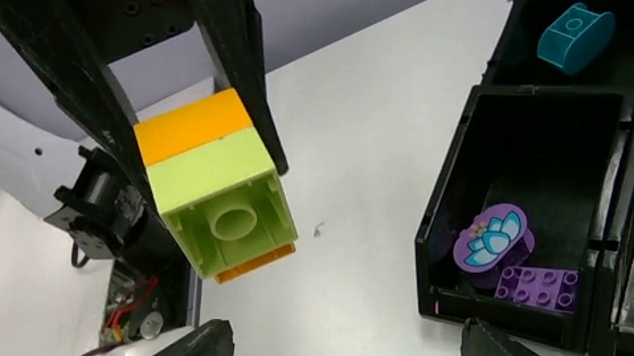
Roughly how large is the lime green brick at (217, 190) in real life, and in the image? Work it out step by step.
Actual size ≈ 3.6 cm
Opposite edges: (200, 146), (246, 263)
Apparent size = √((246 − 200)² + (263 − 146)²) = 126 px
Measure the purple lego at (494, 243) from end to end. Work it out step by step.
Actual size ≈ 6.1 cm
Opposite edges: (464, 271), (525, 216)
Apparent size = √((525 − 464)² + (271 − 216)²) = 82 px
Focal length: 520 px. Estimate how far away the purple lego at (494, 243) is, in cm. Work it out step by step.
Depth = focal length × actual size ÷ apparent size = 520 × 6.1 ÷ 82 = 38.7 cm
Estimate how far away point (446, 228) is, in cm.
39.0
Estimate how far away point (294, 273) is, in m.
0.505
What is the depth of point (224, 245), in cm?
15.2
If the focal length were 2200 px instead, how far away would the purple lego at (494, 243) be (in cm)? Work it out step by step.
Depth = focal length × actual size ÷ apparent size = 2200 × 6.1 ÷ 82 = 163.7 cm
